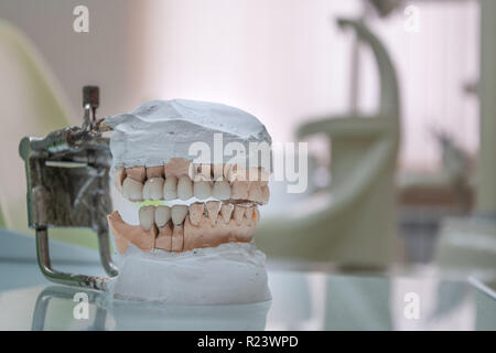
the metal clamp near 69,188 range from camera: 40.1 cm.
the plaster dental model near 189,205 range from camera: 36.1 cm.
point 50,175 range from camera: 39.1 cm.
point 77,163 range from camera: 39.7 cm.
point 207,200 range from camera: 36.7 cm.
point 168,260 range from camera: 35.3 cm.
